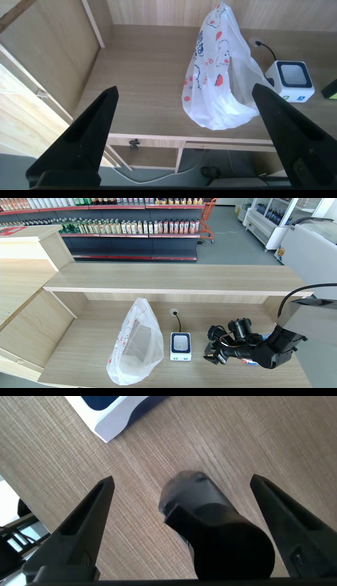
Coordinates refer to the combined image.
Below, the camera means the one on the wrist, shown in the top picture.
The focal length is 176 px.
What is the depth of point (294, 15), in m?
0.661
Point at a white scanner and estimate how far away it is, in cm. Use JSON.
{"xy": [292, 79], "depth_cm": 49.9}
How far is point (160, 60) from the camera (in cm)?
61.4
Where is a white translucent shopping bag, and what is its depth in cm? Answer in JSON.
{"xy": [221, 74], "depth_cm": 40.5}
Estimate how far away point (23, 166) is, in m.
1.104
